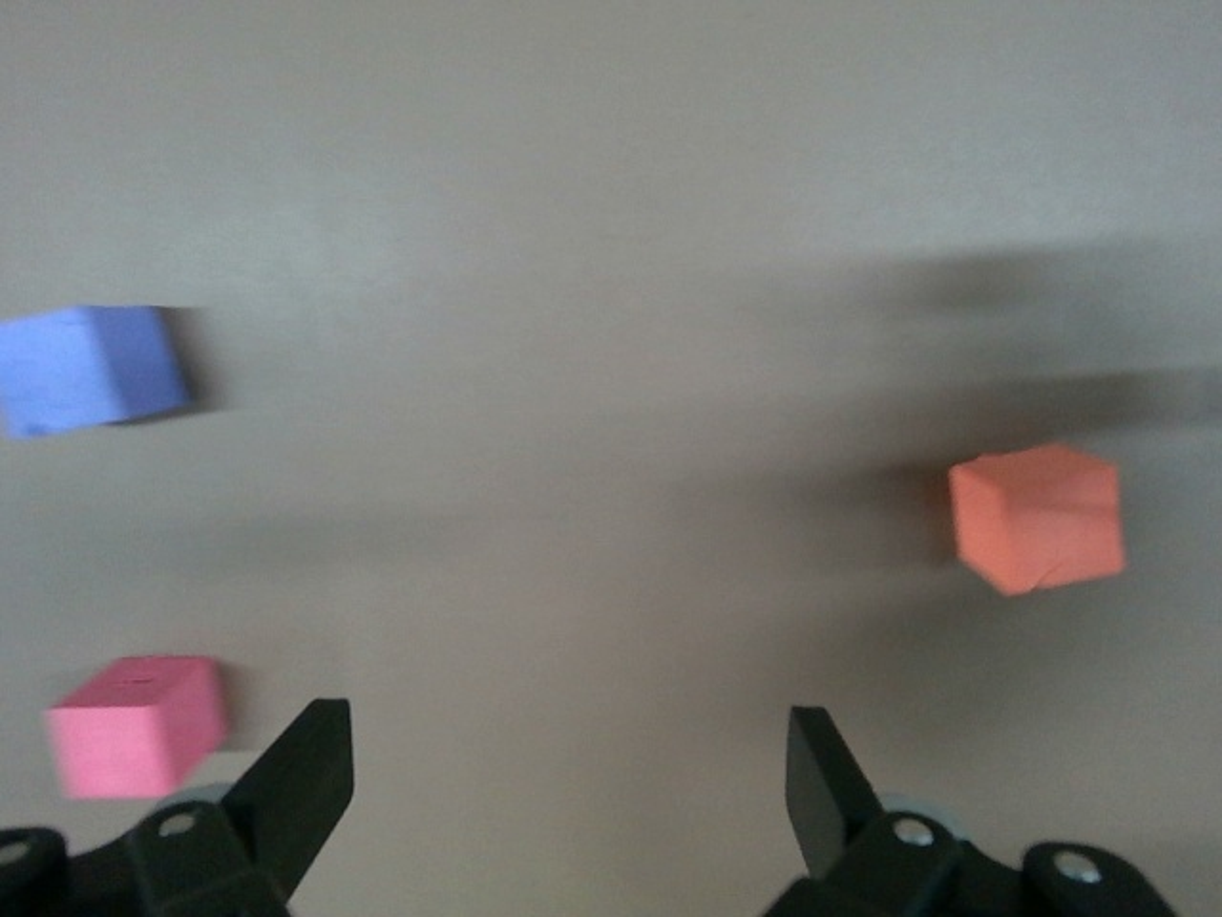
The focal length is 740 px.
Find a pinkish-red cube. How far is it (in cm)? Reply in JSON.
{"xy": [136, 723], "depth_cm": 42.0}
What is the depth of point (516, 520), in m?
0.45
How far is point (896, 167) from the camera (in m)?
0.40
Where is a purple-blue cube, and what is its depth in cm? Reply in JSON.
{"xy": [92, 369], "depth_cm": 37.4}
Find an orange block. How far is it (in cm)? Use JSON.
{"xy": [1037, 518], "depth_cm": 38.2}
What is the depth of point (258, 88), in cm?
39.6
